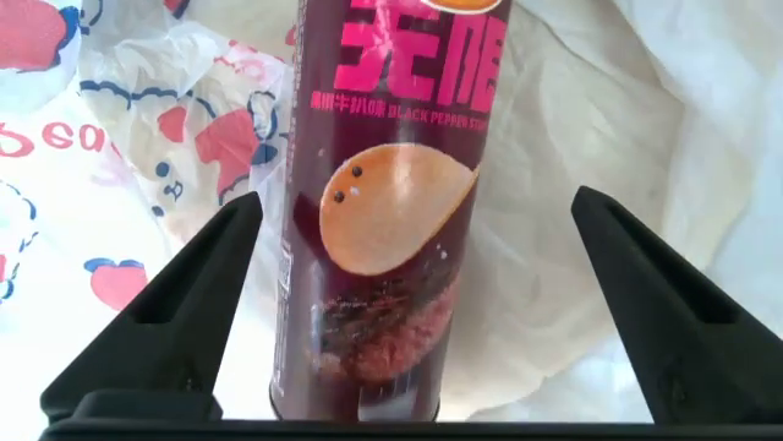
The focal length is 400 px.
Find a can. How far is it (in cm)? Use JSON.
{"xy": [398, 56], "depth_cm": 9.8}
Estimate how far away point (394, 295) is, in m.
0.115
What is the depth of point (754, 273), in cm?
15.8
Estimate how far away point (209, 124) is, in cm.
16.8
